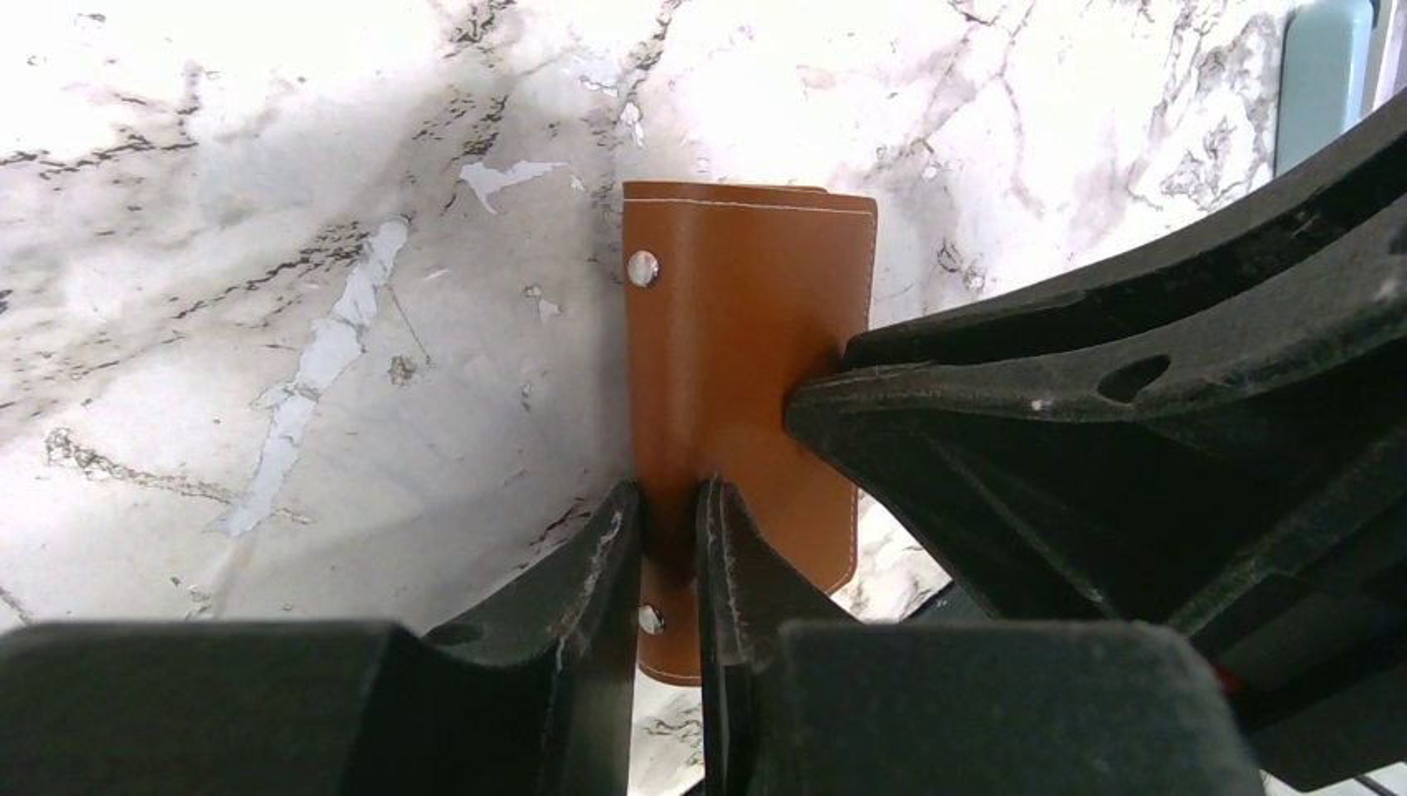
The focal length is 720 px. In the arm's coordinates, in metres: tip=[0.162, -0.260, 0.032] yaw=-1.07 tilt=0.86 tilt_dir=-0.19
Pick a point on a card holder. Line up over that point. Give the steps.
Card holder: pixel (747, 317)
Where the gripper would land: (676, 497)
Gap right in the picture ≈ 0.017 m
Gap up in the picture ≈ 0.037 m
Picture right, in the arm's axes = (cos(yaw), sin(yaw)) = (cos(-1.07), sin(-1.07)) = (0.480, -0.877)
Picture up, in the arm's axes = (-sin(yaw), cos(yaw)) = (0.877, 0.480)
Move = gap right × picture right + gap up × picture up = 0.017 × (0.480, -0.877) + 0.037 × (0.877, 0.480) = (0.041, 0.003) m
Goal = tip + move = (0.162, -0.260) + (0.041, 0.003) = (0.203, -0.257) m
Distance to move = √(0.041² + 0.003²) = 0.041 m
Lined up already (within 0.02 m)? 0.041 ≥ 0.02, so no
